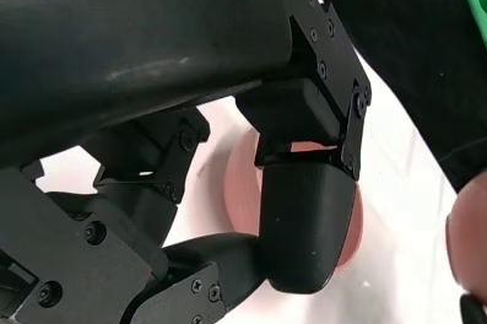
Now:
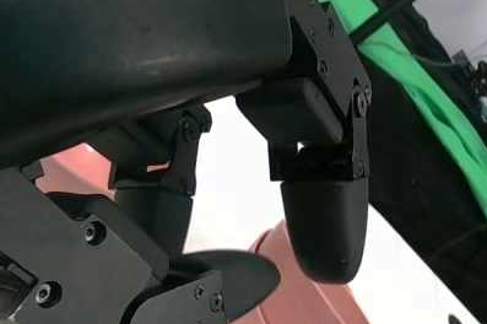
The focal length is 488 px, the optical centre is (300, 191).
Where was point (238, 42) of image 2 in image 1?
on the gripper
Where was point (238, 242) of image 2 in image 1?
hidden
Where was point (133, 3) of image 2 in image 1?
on the gripper
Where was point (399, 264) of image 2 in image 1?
[409, 158]
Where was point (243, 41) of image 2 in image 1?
on the gripper
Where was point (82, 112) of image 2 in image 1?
on the gripper
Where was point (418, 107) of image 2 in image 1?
out of view
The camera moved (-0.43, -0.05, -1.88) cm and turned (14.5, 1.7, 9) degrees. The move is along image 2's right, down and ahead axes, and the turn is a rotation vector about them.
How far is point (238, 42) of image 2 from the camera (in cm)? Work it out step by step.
In image 1: it moves with the camera, so can't triangulate
Depth ≈ 8.3 cm
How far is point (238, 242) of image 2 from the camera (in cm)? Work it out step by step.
In image 1: hidden, so can't triangulate
Depth ≈ 40.7 cm
